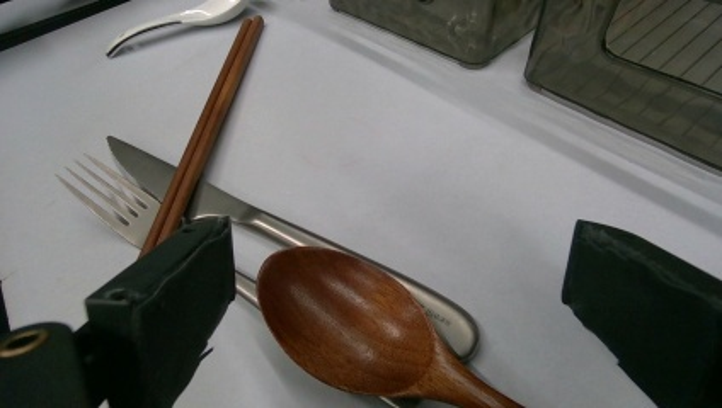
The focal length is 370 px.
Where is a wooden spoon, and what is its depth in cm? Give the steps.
Pixel: (349, 325)
Endpoints: (339, 386), (419, 307)
Apparent span = sqrt((419 - 339)^2 + (386 - 307)^2) = 112 px
Actual span ≈ 3.5 cm
Depth = focal length * actual span / apparent span = 370 * 3.5 / 112 = 11.6 cm
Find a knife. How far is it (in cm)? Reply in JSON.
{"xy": [152, 172], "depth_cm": 20.0}
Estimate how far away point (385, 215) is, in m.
0.167
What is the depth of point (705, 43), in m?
0.200
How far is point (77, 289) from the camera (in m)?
0.167
